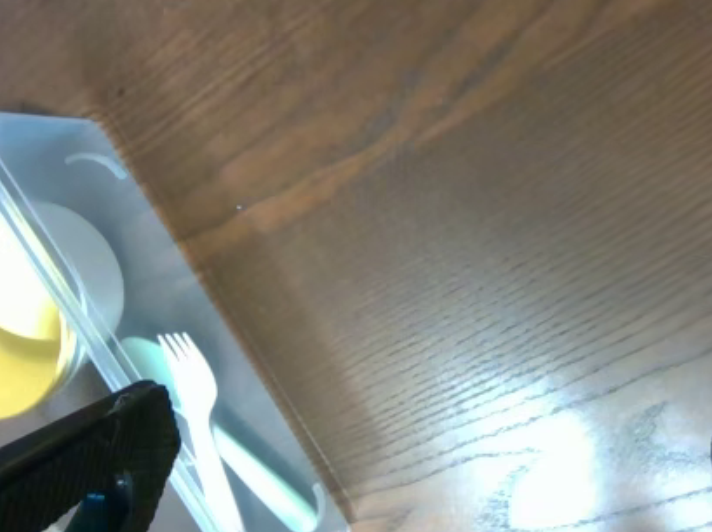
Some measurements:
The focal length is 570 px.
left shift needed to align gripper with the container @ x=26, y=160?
Yes.
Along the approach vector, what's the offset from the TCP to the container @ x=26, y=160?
Roughly 21.4 cm.
